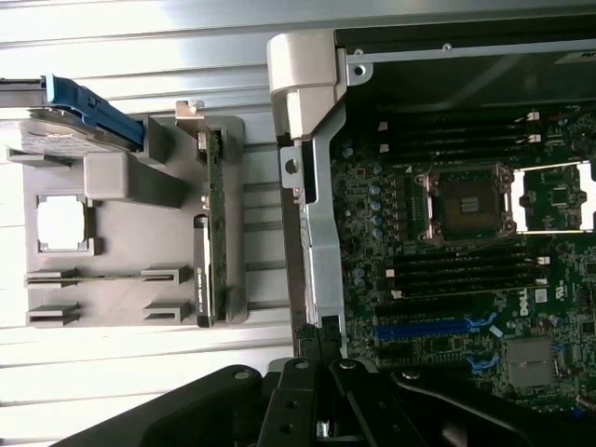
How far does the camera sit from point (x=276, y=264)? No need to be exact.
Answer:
15 in
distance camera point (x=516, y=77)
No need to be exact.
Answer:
11 in
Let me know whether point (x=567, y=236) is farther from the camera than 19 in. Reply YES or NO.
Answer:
NO
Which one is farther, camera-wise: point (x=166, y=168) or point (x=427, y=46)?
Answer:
Point (x=166, y=168)
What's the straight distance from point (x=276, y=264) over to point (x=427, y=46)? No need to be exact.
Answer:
9 in
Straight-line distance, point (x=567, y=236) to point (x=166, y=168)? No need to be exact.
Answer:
16 in
